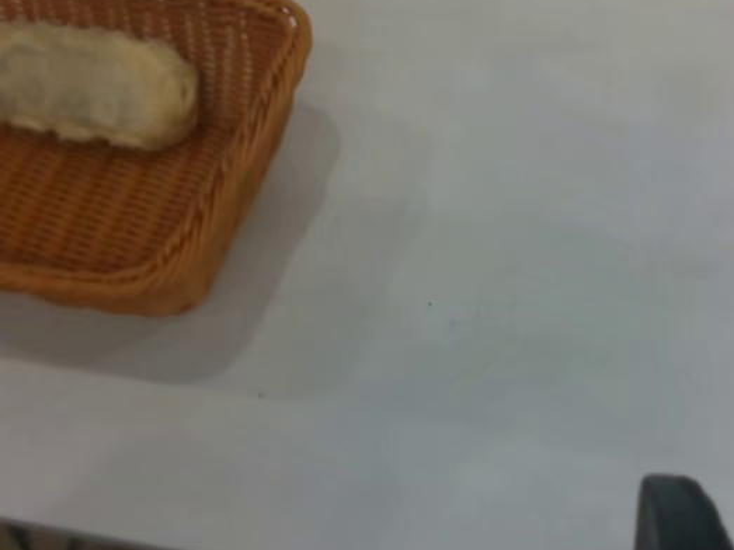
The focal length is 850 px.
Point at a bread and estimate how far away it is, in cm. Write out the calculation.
Position in the image: (93, 86)
Edge pixels: (89, 140), (103, 29)
Size in pixels = √((103 - 89)² + (140 - 29)²) = 112 px
True size ≈ 6.3 cm
Distance from the camera = focal length · true size / size in pixels = 850 · 6.3 / 112 = 47.8 cm
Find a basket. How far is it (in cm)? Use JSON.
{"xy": [125, 219], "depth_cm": 48.9}
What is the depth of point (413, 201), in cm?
50.6
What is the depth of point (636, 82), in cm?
54.9
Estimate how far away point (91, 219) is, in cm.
48.9
